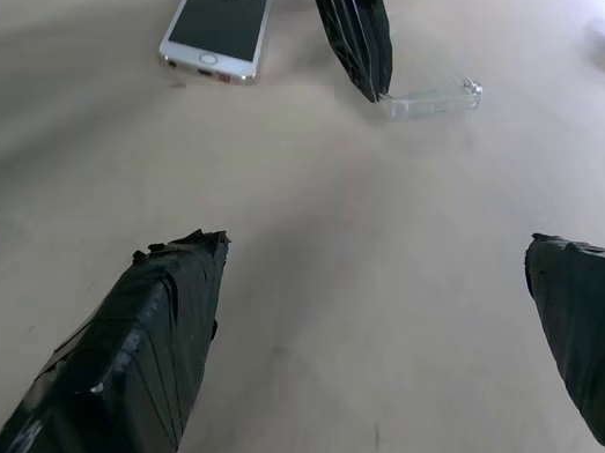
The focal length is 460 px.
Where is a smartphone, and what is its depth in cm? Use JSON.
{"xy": [216, 23], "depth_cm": 27.3}
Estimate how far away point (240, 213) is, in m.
0.198
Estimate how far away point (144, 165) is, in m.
0.200
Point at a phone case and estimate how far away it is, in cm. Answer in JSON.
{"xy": [433, 99], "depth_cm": 28.4}
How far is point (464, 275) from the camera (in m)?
0.207
